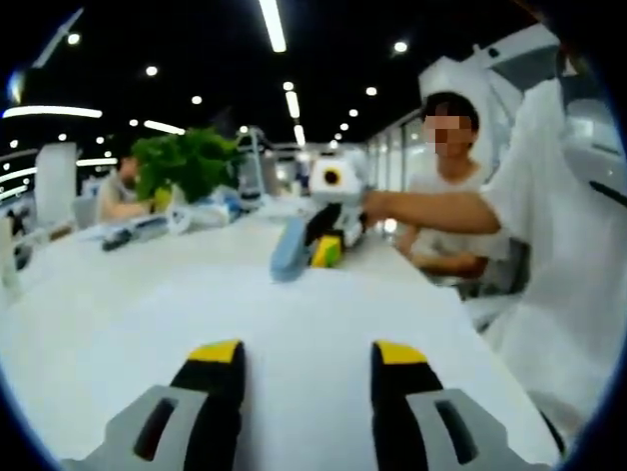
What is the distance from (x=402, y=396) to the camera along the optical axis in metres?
0.058

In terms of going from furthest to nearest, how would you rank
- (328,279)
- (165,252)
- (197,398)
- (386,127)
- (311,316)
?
1. (386,127)
2. (165,252)
3. (328,279)
4. (311,316)
5. (197,398)

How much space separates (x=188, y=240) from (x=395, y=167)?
17.280 feet

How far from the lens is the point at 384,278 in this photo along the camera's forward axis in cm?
21.7

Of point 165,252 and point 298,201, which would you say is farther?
point 298,201

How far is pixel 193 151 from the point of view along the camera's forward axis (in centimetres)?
44.7

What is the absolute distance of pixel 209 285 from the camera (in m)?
0.197

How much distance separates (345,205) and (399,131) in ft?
17.595

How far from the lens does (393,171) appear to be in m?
4.911

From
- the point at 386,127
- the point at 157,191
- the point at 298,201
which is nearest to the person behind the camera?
the point at 157,191

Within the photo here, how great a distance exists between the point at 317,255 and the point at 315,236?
0.191 ft

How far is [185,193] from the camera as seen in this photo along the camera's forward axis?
44.9cm

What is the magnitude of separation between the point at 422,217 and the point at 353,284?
20.8 cm

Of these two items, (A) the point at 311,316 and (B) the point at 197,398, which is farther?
(A) the point at 311,316

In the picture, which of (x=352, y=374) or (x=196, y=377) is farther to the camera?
(x=352, y=374)

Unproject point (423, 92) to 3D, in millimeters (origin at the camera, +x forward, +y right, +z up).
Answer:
(2204, 1540, 2037)

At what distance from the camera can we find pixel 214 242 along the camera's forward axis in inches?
13.65

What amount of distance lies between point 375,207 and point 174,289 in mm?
311

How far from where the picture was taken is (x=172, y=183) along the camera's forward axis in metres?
0.425

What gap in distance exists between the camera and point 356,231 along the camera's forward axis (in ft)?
0.906

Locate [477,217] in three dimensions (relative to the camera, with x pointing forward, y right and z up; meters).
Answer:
(0.299, 0.295, 0.037)

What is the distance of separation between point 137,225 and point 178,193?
0.499 feet

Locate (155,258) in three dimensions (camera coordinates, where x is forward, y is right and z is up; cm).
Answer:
(26.4, -24.6, -3.2)
